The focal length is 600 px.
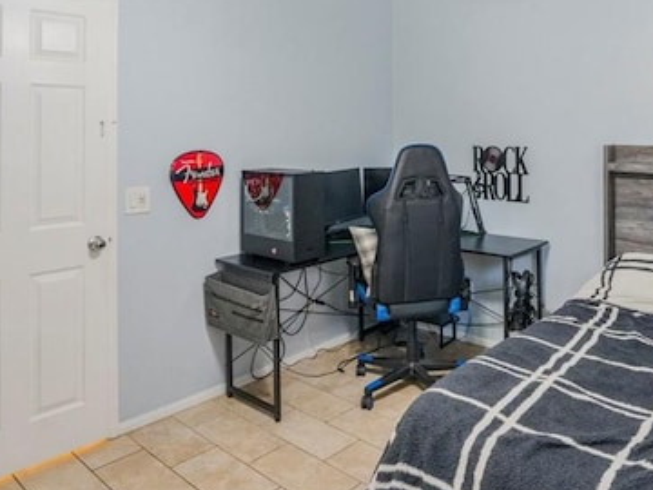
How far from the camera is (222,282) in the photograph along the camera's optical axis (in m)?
3.10

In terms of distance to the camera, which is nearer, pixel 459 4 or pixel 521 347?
pixel 521 347

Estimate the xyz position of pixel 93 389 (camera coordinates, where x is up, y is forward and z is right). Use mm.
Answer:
(-641, 2833, -1024)

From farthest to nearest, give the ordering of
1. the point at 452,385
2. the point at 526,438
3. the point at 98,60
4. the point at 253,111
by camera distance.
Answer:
the point at 253,111 > the point at 98,60 > the point at 452,385 > the point at 526,438

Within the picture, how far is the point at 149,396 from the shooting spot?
3.03 m

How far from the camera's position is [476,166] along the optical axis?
12.1 feet

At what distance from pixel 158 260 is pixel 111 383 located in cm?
60

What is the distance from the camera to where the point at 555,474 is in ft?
4.26

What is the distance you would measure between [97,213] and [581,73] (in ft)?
8.30

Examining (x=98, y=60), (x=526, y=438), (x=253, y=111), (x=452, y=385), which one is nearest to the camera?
(x=526, y=438)

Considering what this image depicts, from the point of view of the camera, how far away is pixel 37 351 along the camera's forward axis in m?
2.66

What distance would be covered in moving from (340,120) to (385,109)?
463 mm

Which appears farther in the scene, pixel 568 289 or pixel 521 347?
pixel 568 289

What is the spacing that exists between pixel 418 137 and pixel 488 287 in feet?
3.61

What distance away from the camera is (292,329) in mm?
3636

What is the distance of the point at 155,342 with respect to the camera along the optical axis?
119 inches

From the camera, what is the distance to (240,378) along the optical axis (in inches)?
135

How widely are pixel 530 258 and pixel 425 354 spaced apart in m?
0.85

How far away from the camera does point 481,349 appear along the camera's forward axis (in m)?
3.70

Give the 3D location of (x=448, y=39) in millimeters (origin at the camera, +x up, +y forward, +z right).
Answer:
(1301, 3720, 780)

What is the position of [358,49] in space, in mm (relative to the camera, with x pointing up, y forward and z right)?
(1248, 3830, 213)

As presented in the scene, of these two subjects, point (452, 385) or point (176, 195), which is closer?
point (452, 385)

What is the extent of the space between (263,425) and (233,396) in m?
0.38
